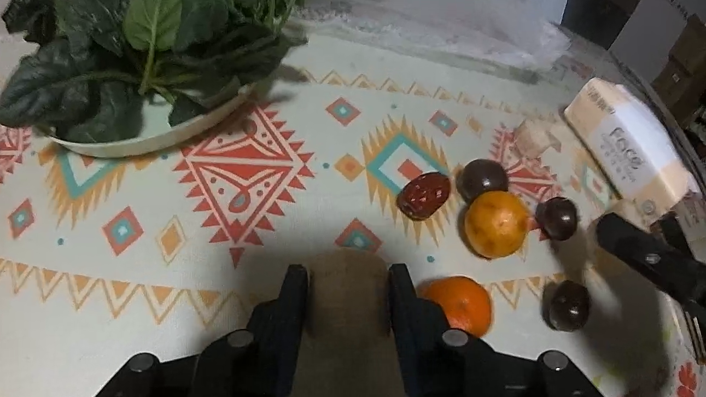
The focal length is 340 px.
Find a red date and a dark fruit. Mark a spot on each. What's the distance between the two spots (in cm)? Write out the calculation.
Red date: at (422, 197), depth: about 16.1 cm
Dark fruit: at (556, 214), depth: about 17.5 cm
Offset across the image: about 9.1 cm
Depth offset = 17.5 - 16.1 = 1.4 cm
Straight-line distance = sqrt(offset across the image^2 + depth offset^2) = sqrt(9.1^2 + 1.4^2) = 9.2 cm
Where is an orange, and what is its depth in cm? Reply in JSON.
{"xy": [465, 303], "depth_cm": 11.9}
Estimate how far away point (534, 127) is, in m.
0.221
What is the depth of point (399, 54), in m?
0.266
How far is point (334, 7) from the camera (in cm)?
24.9
